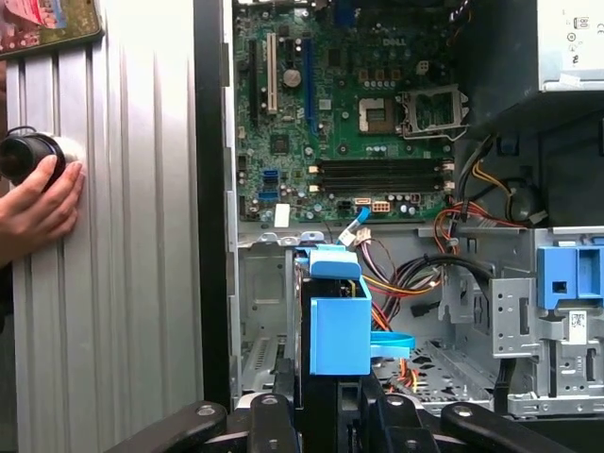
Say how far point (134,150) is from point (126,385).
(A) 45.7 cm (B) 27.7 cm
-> B
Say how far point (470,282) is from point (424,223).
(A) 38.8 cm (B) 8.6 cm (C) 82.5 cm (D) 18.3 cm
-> B
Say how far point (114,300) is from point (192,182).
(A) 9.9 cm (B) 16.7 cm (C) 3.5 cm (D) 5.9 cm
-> B
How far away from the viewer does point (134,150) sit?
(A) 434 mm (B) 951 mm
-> A
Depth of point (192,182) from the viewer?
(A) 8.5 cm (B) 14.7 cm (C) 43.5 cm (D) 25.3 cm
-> C
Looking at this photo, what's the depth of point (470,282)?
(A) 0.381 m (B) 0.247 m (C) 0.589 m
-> A
